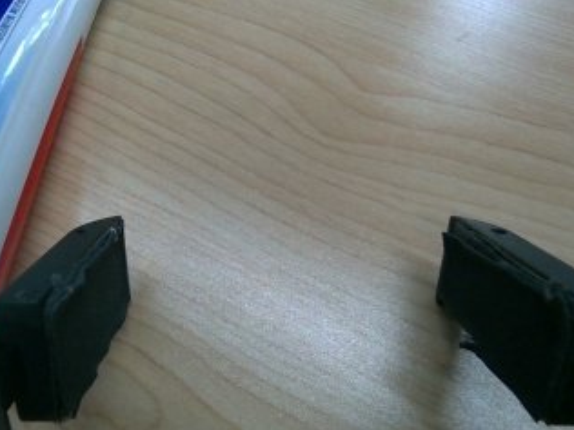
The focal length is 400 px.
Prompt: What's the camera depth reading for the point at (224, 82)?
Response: Roughly 140 mm

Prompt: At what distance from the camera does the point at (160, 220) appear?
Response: Roughly 113 mm

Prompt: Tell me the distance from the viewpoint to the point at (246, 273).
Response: Roughly 107 mm

